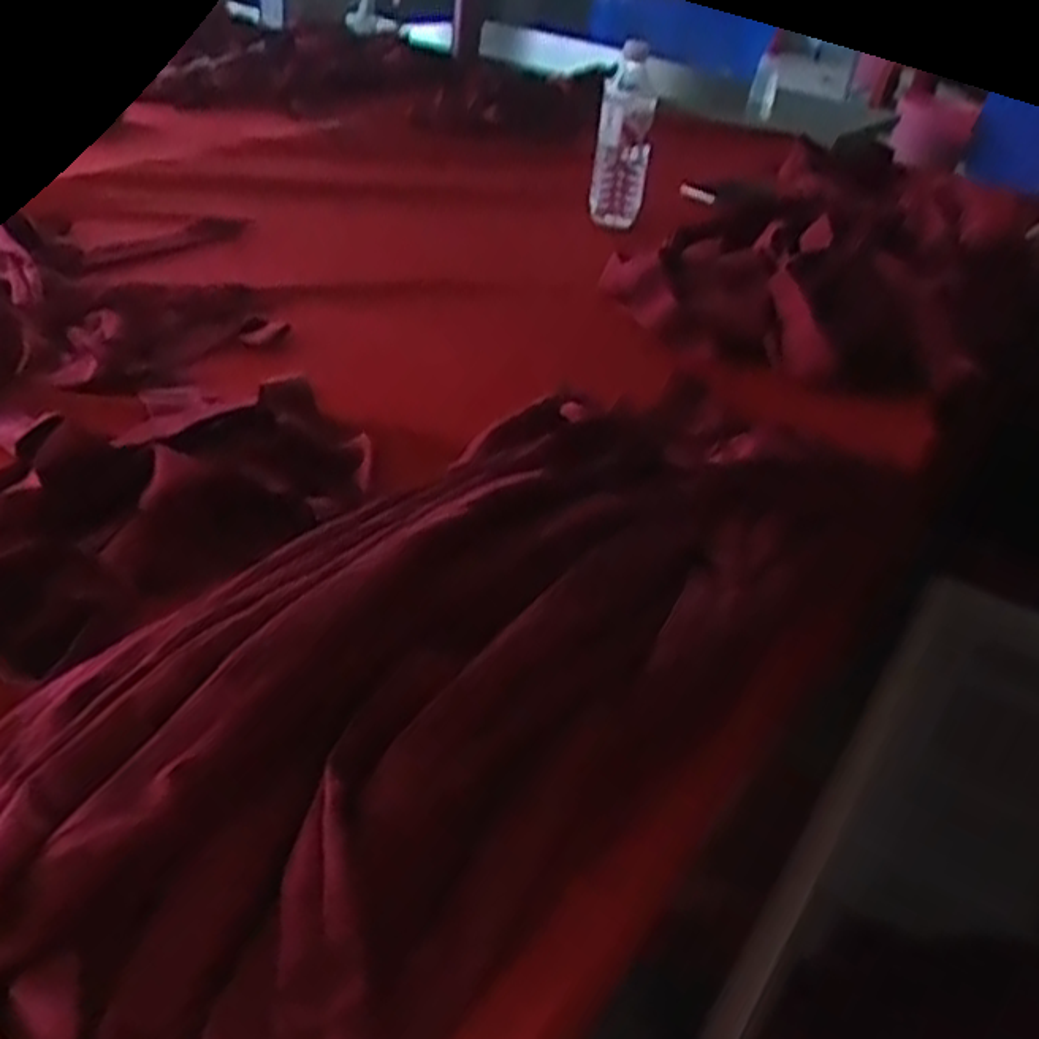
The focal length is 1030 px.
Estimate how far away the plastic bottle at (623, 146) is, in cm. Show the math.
Endpoints: (637, 40), (612, 229)
Actual size ≈ 27.2 cm
Size in pixels = √((637 − 612)² + (229 − 40)²) = 191 px
Depth = focal length × actual size / size in pixels = 1030 × 27.2 / 191 = 146.7 cm
